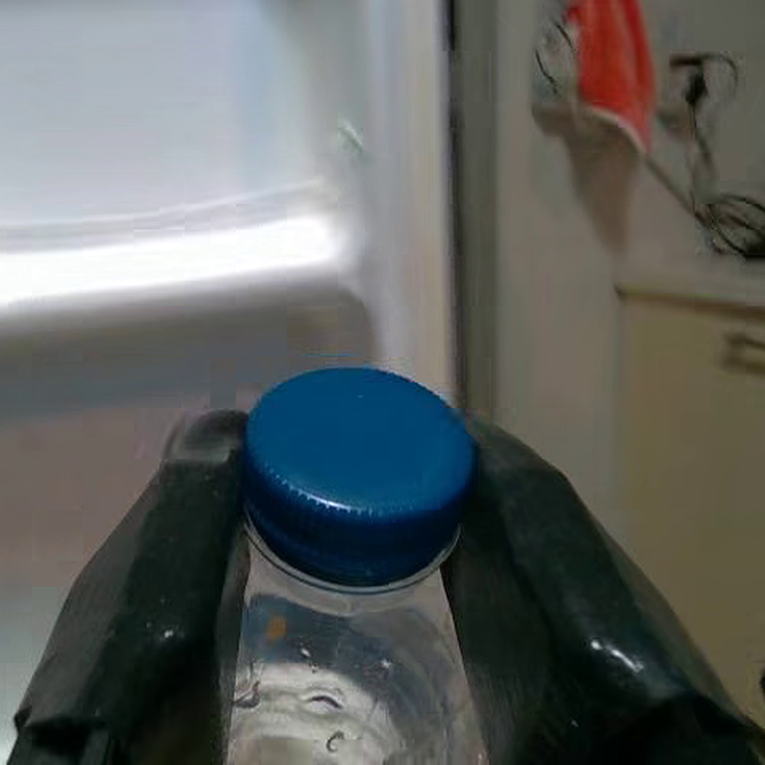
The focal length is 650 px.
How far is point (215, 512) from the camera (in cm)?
7.2
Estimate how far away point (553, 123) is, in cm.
91.0
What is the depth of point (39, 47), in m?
0.273
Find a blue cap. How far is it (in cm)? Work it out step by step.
Pixel: (359, 458)
Edge pixels: (244, 477), (469, 477)
Span in the image = 469 − 244 = 225 px
Physical span ≈ 2.6 cm
Distance = focal length × physical span / span in the image = 650 × 2.6 / 225 = 7.5 cm
